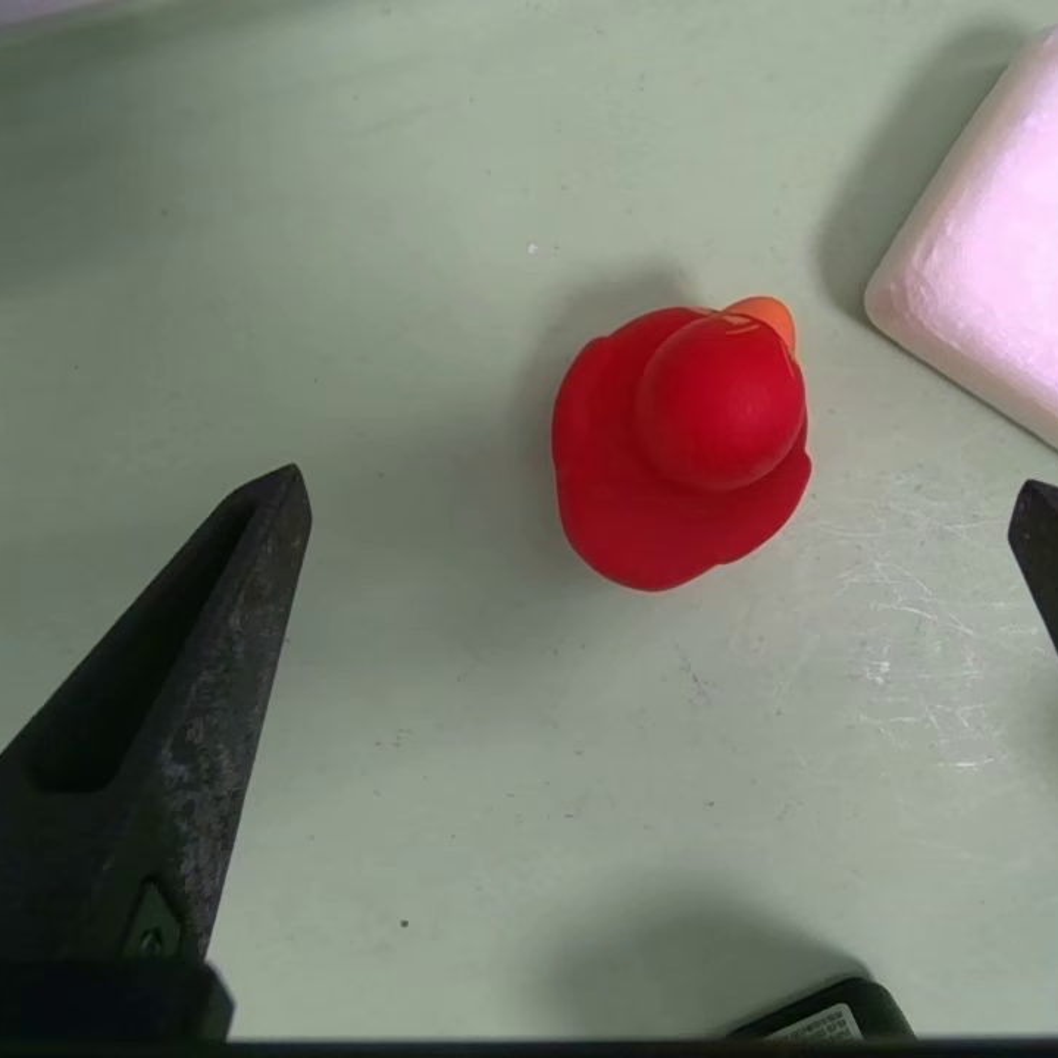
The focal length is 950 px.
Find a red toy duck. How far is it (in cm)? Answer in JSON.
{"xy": [682, 450], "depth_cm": 14.6}
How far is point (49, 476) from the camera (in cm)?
18.1
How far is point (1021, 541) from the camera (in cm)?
12.1
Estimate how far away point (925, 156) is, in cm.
17.7
